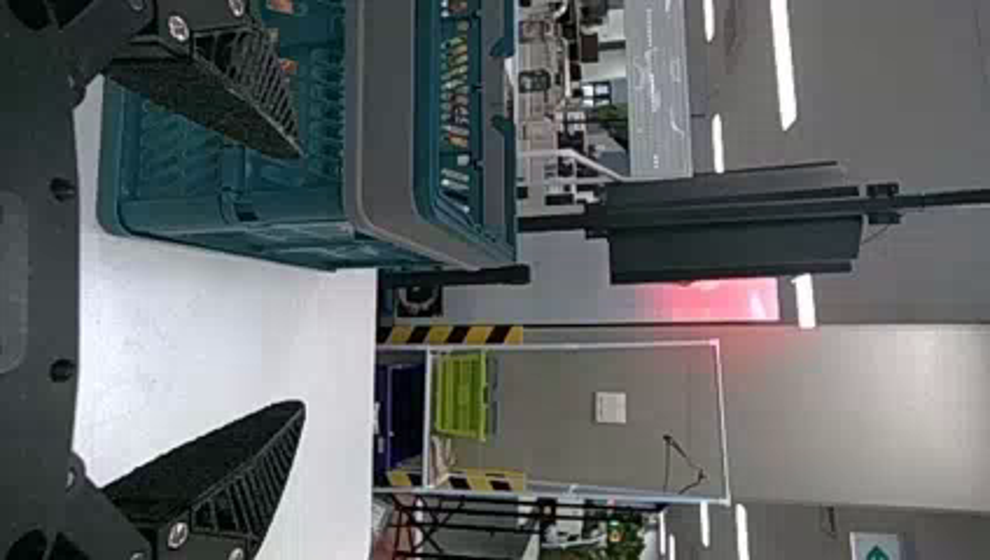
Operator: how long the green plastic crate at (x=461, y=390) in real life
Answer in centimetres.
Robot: roughly 30.9 centimetres
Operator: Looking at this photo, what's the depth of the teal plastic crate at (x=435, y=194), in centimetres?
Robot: roughly 31.2 centimetres
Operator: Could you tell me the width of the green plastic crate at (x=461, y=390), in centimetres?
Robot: roughly 21.8 centimetres
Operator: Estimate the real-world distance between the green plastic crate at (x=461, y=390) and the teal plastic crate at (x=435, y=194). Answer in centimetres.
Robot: roughly 172.3 centimetres
